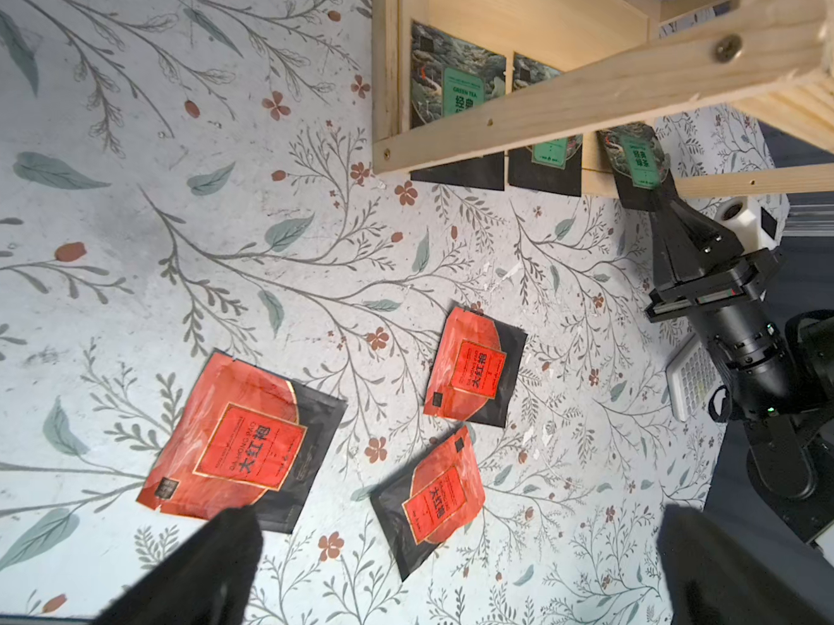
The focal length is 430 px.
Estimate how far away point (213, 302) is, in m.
0.230
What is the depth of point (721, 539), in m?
0.079
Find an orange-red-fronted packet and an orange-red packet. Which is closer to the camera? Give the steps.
Orange-red-fronted packet: pixel (246, 449), depth ~ 24.2 cm
Orange-red packet: pixel (474, 378), depth ~ 33.8 cm
Compare the depths: 24.2 < 33.8
Closer to the camera: orange-red-fronted packet
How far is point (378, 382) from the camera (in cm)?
29.3
